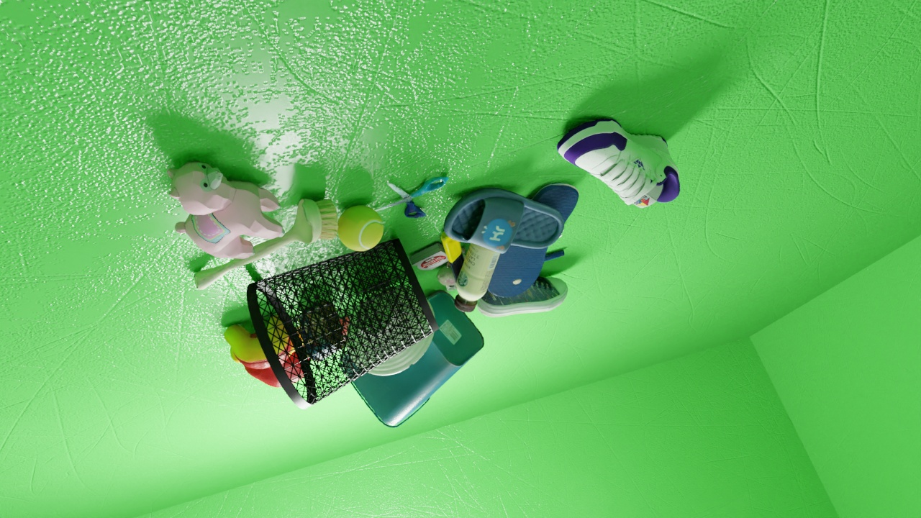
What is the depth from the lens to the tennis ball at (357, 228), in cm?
93.9
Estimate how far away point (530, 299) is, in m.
1.389
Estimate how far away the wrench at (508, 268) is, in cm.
130.9
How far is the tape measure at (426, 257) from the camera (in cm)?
117.0
